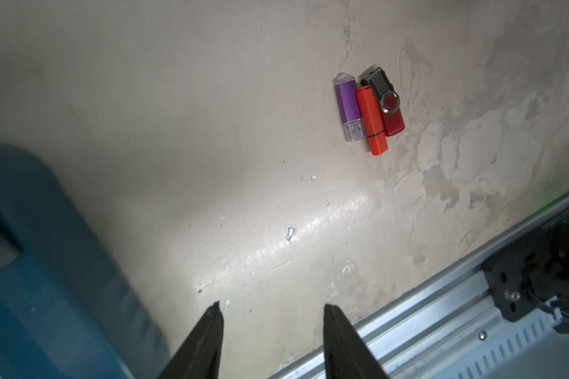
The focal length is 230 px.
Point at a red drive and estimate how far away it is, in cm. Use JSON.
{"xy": [375, 80], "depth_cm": 19.9}
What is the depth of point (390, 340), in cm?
23.6
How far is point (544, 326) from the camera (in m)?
0.265
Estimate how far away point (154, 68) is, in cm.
17.6
